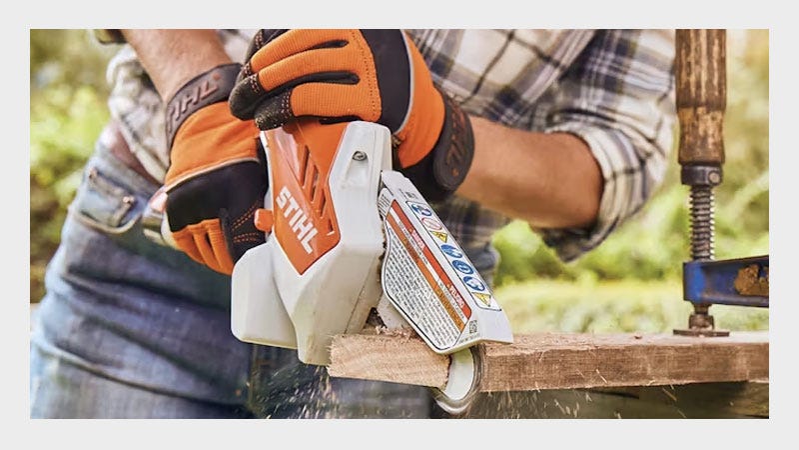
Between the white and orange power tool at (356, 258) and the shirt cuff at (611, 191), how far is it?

about 416 mm

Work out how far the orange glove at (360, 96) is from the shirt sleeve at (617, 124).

about 389 mm

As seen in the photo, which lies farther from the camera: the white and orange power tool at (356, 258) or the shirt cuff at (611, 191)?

the shirt cuff

